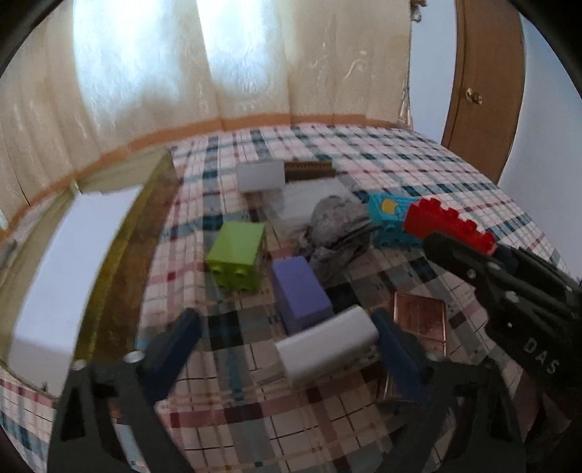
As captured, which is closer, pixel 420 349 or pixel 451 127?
pixel 420 349

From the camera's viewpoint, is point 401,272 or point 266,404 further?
point 401,272

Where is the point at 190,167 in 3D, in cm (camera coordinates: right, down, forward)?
(-14.2, -12.3, 30.0)

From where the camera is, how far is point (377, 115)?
1.503ft

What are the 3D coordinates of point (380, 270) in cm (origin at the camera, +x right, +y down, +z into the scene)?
(7.7, 1.7, 16.5)

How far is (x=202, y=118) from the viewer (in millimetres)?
373

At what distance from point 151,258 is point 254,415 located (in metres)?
0.150

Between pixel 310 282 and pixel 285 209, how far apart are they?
0.092 m

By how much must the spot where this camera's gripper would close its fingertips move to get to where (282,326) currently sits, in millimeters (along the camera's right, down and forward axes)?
(-1, 14, 5)

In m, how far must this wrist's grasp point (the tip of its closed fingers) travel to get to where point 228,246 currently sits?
0.052

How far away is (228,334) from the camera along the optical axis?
0.131 m

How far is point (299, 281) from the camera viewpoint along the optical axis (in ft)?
0.373

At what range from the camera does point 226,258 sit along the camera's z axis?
0.135 meters

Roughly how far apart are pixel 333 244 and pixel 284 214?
6.4 cm

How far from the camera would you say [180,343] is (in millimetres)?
81

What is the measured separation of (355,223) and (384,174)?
7.71 inches

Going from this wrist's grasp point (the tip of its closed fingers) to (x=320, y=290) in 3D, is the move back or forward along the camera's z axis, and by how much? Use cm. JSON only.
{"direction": "back", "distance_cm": 2.1}

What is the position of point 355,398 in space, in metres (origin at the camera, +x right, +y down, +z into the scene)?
(0.040, 0.085, 0.101)

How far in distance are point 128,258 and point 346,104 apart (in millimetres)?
516

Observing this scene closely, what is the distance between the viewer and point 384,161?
0.318 meters

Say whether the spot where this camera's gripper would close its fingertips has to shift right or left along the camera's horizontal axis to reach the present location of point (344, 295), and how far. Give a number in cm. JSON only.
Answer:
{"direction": "right", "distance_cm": 4.2}

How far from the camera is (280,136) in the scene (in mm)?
382

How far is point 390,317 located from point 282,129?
1.391 feet

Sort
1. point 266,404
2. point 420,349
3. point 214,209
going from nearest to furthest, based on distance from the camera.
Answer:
point 420,349 < point 266,404 < point 214,209

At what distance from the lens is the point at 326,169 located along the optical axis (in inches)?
10.00

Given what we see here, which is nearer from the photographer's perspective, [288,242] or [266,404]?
[266,404]

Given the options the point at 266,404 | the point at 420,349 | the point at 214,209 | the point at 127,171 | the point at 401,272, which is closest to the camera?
the point at 420,349
